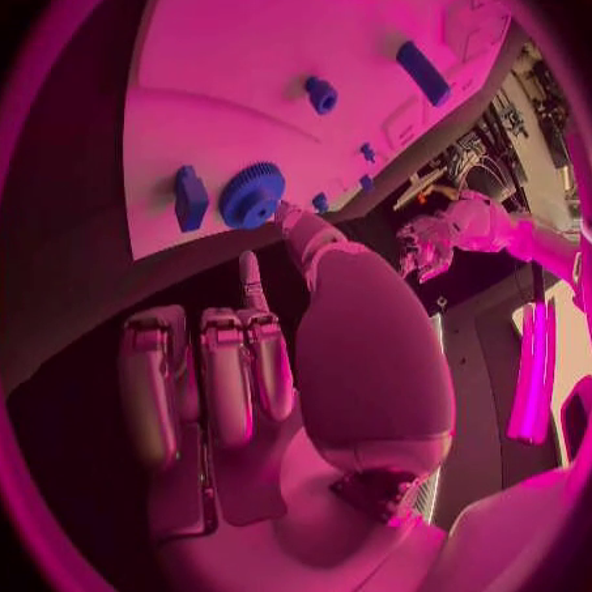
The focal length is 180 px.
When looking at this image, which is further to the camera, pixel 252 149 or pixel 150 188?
pixel 252 149

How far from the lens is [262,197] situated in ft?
0.42

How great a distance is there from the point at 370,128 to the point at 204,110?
174 millimetres

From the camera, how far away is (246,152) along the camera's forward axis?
10.3 cm

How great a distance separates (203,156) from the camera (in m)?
0.08

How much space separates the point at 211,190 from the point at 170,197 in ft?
0.10

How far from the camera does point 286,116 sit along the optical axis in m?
0.09

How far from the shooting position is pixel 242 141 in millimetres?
93

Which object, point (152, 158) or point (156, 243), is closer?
point (152, 158)

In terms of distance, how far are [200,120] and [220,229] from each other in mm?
102

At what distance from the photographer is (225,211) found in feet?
0.41

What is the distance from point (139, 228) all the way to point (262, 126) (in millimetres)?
99

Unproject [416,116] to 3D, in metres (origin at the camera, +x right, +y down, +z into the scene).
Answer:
(0.157, -0.186, 0.152)

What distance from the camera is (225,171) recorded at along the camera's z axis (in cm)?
10.6

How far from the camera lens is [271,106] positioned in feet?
0.24

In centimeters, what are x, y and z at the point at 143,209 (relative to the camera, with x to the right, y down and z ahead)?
(-9.7, -4.3, 8.2)

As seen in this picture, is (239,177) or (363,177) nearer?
(239,177)

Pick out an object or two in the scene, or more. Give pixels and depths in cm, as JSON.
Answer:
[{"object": "small blue block", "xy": [190, 196], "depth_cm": 7.7}]
